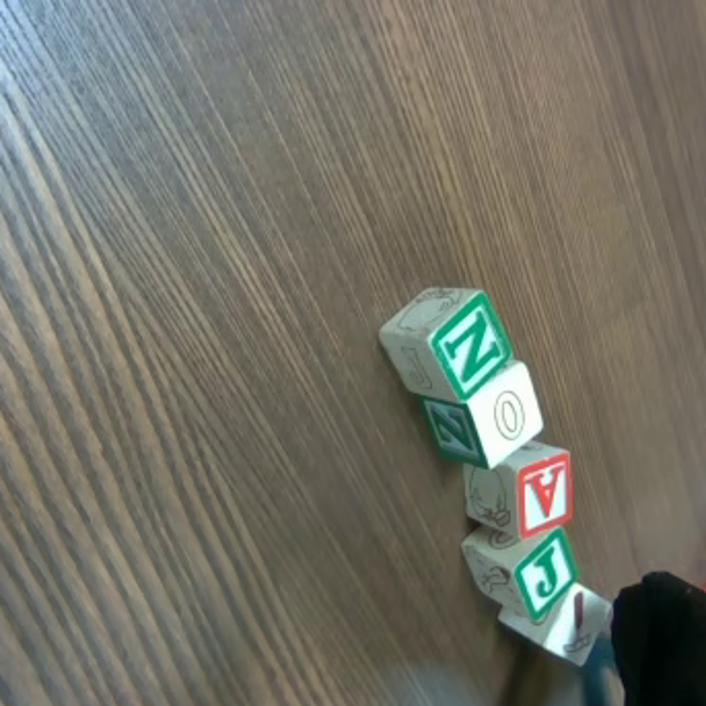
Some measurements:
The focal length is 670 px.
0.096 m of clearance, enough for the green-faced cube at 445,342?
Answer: Yes.
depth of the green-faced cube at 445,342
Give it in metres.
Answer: Maybe 0.225 m.
